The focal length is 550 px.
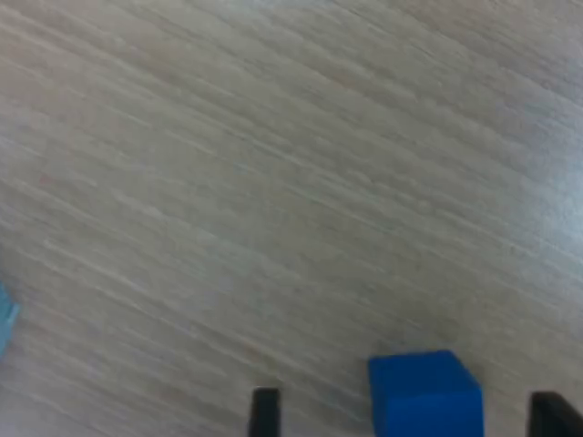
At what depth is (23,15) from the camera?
0.149 metres

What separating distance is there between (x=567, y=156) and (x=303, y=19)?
83 millimetres

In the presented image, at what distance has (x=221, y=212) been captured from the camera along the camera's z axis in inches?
6.23

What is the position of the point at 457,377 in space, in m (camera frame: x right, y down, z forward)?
(0.045, 0.042, 0.150)

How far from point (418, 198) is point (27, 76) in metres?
0.112

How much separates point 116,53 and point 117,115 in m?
0.016

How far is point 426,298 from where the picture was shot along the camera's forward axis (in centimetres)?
16.4

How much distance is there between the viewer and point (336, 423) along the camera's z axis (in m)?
0.169

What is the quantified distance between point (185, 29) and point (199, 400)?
106 mm

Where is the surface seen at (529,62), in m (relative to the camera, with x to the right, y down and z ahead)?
(0.065, -0.043, 0.154)

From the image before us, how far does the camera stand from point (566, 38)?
0.502 ft

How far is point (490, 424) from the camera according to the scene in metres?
0.171

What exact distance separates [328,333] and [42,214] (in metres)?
0.088

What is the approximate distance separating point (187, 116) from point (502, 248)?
0.097 m

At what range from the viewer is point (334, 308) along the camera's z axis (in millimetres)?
164

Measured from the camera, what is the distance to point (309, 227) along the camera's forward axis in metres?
0.159

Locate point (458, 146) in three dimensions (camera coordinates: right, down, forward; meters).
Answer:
(0.047, -0.021, 0.157)

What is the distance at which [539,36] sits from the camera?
0.153 meters
